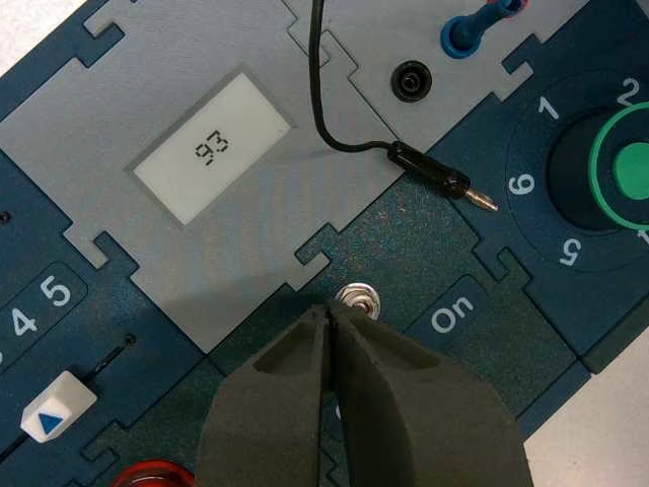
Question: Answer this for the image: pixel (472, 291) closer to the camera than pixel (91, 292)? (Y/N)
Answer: N.

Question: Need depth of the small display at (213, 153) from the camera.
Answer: About 14.3 cm.

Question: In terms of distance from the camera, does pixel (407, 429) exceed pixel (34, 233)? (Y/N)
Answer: N.

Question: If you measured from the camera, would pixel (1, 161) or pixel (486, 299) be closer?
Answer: Pixel (1, 161).

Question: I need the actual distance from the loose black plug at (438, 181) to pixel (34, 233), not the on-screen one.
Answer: About 13.2 cm.

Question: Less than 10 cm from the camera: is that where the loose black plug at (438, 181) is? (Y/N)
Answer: N.

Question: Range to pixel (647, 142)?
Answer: About 14.7 cm.

